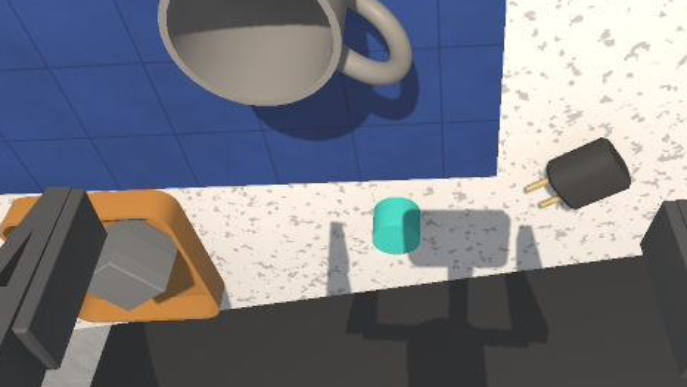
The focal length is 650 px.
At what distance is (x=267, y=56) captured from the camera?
0.284 meters

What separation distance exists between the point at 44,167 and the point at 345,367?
1.389 ft

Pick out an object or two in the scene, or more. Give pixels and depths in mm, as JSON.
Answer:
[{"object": "cylinder", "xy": [395, 225], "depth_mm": 413}, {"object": "plug", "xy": [586, 175], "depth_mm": 366}, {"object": "cube", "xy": [133, 263], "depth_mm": 441}, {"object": "mug", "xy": [270, 14], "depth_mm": 305}]

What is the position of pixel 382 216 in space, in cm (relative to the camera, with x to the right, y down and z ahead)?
(2.6, 1.5, 42.2)

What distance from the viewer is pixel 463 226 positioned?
1.466ft

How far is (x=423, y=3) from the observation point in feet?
1.031

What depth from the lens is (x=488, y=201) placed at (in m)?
0.425

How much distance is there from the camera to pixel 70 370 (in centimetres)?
238.1

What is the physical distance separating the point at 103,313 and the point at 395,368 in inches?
12.69

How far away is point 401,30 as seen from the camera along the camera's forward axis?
0.950ft

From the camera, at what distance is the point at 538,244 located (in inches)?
17.96

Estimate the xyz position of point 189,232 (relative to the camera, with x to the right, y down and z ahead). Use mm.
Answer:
(-107, 27, 463)

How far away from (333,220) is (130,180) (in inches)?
5.35

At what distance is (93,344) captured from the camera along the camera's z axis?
2.223 metres
